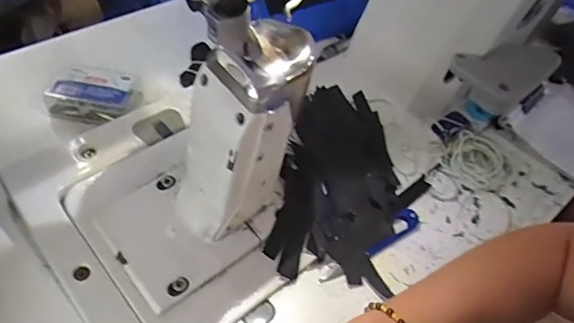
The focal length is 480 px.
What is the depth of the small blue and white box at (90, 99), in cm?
51.2
